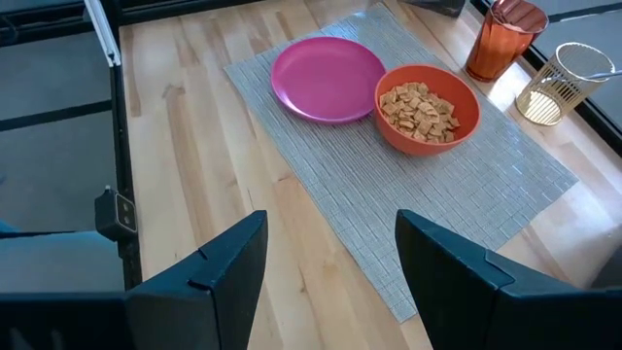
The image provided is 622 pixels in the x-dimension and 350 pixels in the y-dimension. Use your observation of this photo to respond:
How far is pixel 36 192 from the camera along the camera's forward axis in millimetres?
1153

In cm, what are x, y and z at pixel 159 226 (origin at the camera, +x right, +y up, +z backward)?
(-20.0, -6.7, -41.9)

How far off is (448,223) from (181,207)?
36.6 centimetres

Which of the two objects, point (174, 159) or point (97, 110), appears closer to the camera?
point (174, 159)

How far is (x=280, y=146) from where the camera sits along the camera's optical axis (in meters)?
0.482

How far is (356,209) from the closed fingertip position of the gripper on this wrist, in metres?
0.334

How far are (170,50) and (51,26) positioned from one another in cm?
22.5

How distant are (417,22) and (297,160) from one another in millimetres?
411

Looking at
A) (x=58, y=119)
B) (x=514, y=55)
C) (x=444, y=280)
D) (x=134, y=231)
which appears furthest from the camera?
(x=58, y=119)

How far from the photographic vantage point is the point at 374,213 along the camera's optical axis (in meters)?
0.436

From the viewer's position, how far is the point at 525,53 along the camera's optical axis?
1.972ft

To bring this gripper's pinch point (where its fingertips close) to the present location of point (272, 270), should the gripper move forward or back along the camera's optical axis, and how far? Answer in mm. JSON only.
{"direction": "forward", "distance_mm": 287}

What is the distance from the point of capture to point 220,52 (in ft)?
1.896

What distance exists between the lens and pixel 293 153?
477 mm

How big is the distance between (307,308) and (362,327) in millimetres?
68

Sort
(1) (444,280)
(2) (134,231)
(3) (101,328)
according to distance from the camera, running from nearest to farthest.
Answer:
(3) (101,328) → (1) (444,280) → (2) (134,231)

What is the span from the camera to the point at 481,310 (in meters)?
0.065

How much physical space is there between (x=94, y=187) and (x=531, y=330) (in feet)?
4.599

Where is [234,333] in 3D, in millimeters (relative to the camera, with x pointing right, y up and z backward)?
(-17, -36, -71)

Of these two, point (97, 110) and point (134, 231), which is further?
point (97, 110)

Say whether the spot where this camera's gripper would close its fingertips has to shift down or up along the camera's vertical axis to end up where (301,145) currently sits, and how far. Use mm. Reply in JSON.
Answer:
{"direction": "up", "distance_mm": 64}

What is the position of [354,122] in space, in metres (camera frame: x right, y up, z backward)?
(0.070, 0.084, -0.509)

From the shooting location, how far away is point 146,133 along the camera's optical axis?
488mm

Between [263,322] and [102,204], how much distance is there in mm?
236

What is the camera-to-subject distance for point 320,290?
38.7 cm

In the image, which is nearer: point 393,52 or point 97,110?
point 393,52

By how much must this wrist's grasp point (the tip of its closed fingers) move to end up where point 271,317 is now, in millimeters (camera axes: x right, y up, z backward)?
(-56, -148, -261)
